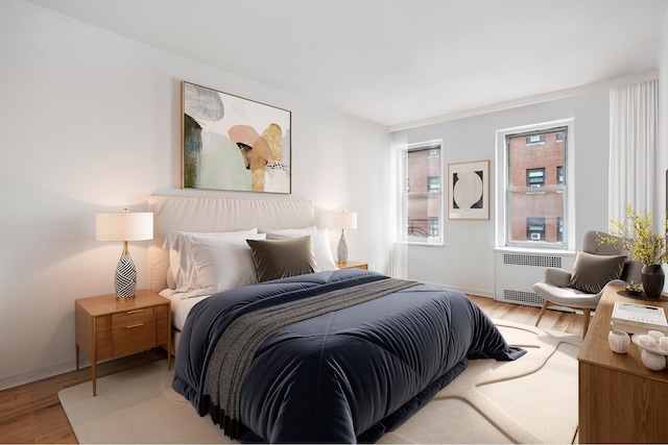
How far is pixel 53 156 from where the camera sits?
99.9 inches

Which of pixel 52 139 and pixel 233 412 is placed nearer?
pixel 233 412

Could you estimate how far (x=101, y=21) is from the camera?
264 centimetres

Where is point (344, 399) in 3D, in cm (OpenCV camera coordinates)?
(5, 76, 151)

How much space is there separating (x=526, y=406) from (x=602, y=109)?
342cm

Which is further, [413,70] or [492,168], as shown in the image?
[492,168]

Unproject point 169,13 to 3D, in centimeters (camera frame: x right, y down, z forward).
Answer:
(-117, -150, 253)

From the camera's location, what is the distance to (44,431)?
1907 mm

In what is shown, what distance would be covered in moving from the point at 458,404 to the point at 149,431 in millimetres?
1745

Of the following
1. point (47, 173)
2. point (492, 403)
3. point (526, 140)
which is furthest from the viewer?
point (526, 140)

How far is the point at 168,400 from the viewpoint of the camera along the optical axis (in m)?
2.20

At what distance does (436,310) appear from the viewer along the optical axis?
233 centimetres

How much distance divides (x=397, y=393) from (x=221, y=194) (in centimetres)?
252

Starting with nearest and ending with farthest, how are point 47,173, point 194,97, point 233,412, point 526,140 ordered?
point 233,412 → point 47,173 → point 194,97 → point 526,140

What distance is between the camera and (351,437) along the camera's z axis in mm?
1438

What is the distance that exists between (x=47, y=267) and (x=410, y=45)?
3.29 m

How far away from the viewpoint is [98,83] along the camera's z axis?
9.00 ft

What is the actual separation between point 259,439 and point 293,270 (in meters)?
1.41

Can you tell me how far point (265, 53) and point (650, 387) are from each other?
331 cm

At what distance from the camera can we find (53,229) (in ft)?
8.36

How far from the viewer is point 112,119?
9.24ft

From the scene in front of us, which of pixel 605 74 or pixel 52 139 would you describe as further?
pixel 605 74

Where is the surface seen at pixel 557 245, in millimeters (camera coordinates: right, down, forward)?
(2762, 283, 4359)
